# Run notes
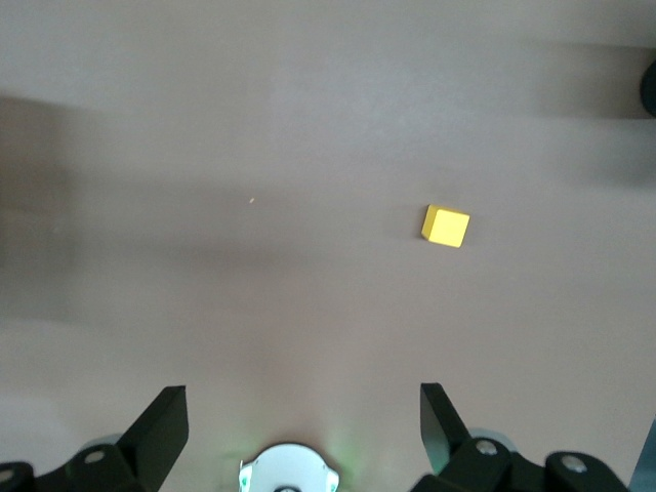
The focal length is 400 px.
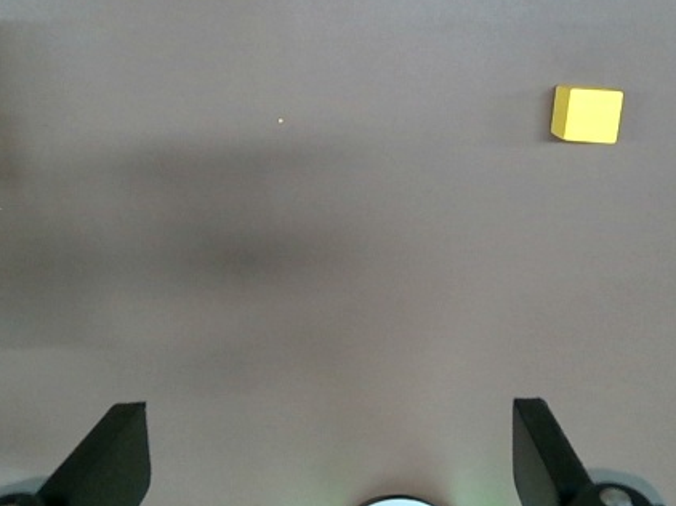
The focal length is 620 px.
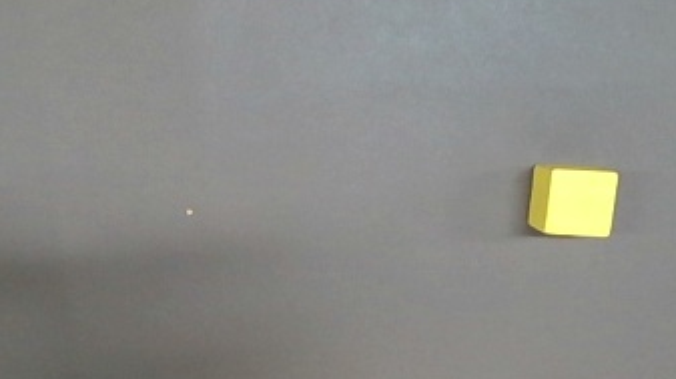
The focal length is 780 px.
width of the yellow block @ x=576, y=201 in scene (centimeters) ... 6.2
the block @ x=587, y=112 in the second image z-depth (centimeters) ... 57.4
